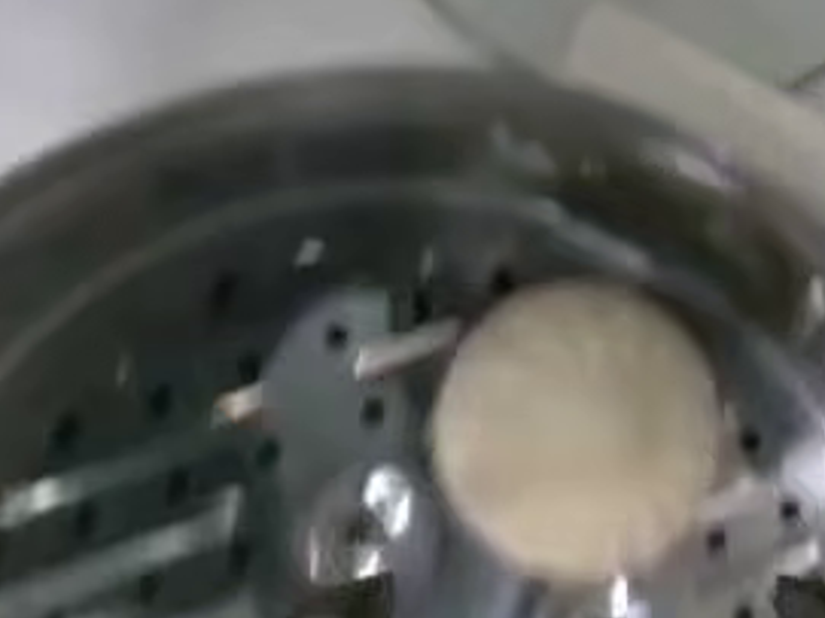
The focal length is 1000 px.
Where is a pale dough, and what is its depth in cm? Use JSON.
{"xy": [573, 427], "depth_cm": 23.8}
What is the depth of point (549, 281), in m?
0.279
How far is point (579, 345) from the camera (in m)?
0.245
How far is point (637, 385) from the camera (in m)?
0.241
